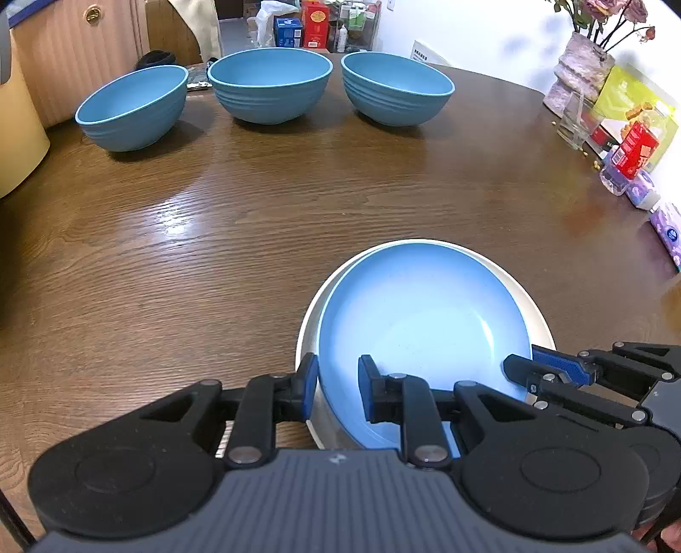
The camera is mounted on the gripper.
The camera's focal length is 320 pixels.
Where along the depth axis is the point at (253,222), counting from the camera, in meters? 0.274 m
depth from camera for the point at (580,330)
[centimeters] 26.1 cm
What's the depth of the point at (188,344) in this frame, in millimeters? 210 mm
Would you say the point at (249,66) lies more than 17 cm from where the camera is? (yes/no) Yes
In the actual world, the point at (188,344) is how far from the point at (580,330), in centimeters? 36.5 cm
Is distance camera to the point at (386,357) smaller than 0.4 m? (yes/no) Yes
